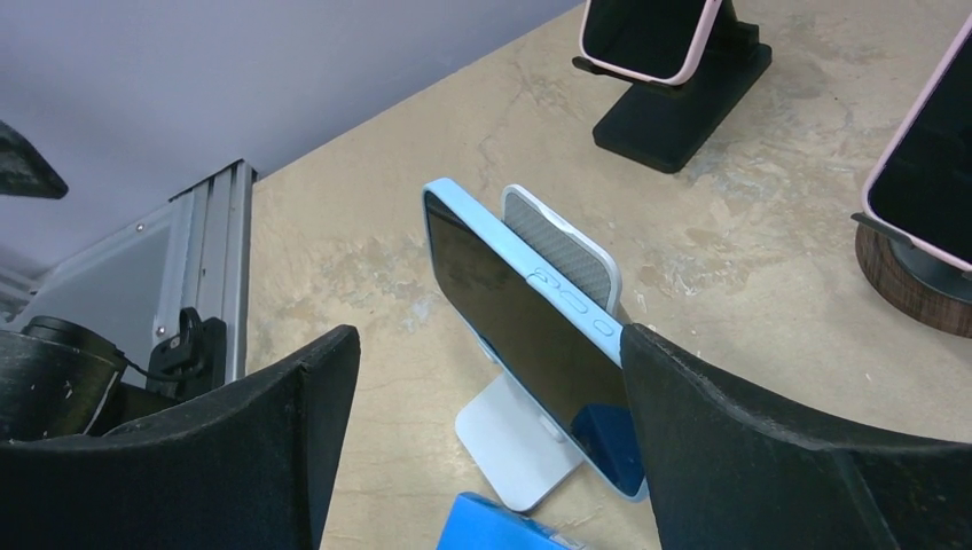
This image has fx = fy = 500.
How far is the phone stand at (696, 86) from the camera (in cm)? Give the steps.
Physical size ≈ 12.1 cm
Edges: (594, 127), (770, 58)
Size in pixels = √((770 − 594)² + (127 − 58)²) = 189 px
Depth = focal length × physical size ÷ size in pixels = 500 × 12.1 ÷ 189 = 32.0 cm
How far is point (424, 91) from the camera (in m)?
0.460
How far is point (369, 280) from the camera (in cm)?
37.0
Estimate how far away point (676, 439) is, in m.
0.107
